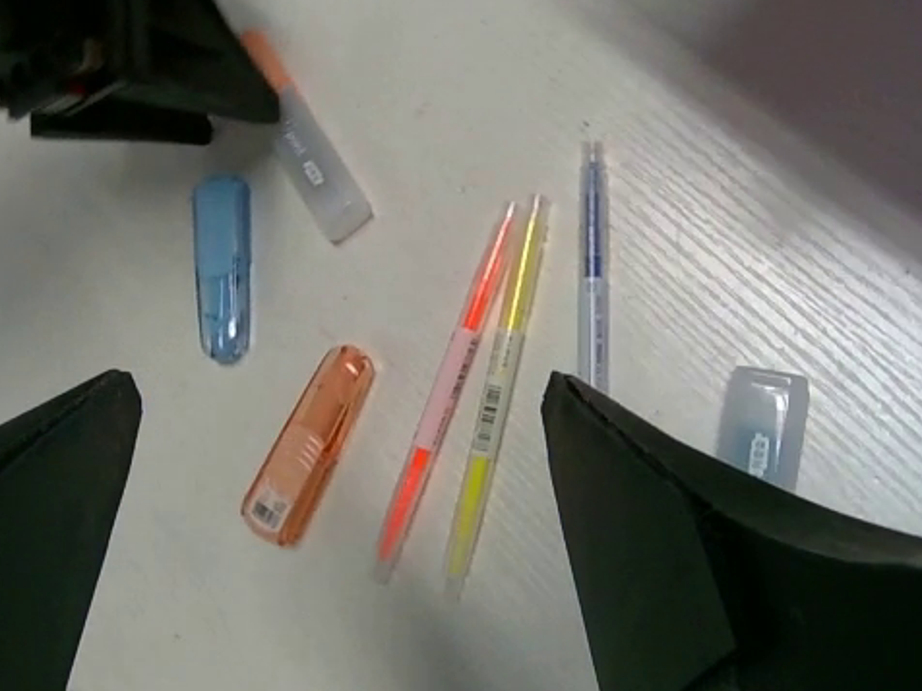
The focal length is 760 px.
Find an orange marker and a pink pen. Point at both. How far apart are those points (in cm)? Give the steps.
Orange marker: pixel (308, 442), depth ≈ 30.5 cm
Pink pen: pixel (448, 391), depth ≈ 28.9 cm
Offset in the image plane ≈ 5.9 cm
Depth offset = 30.5 − 28.9 = 1.6 cm
Straight-line distance = √(offset in the image plane² + depth offset²) = √(5.9² + 1.6²) = 6.1 cm
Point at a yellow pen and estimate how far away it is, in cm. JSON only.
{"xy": [498, 382], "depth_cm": 28.0}
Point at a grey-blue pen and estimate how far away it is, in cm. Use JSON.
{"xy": [589, 266], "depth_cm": 27.5}
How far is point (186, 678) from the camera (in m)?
0.324
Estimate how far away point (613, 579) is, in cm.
11.1
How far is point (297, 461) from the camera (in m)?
0.305
